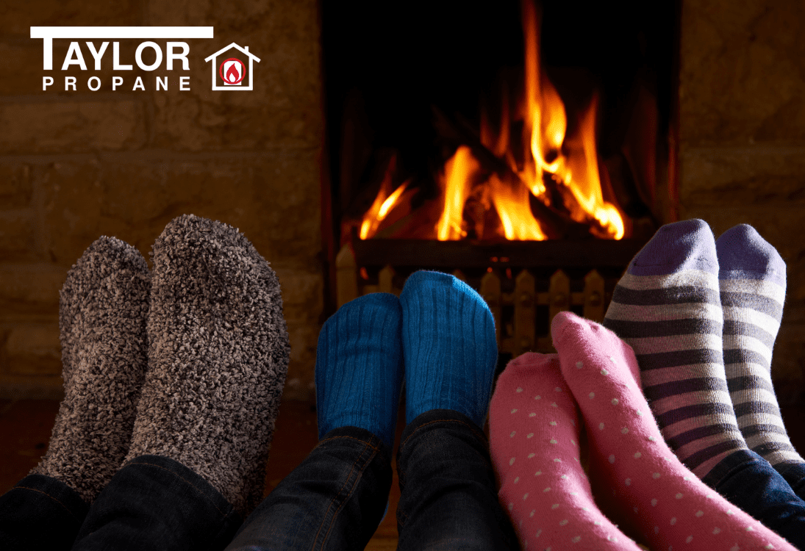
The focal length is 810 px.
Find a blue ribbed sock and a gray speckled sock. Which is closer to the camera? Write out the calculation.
Blue ribbed sock: pixel (361, 366), depth: about 76.4 cm
Gray speckled sock: pixel (213, 357), depth: about 67.7 cm
Compare the depths: 67.7 < 76.4
Answer: gray speckled sock
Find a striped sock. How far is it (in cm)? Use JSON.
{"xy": [681, 342], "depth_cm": 68.3}
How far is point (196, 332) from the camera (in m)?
0.690
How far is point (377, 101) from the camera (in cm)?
111.3
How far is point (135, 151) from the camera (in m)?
1.049
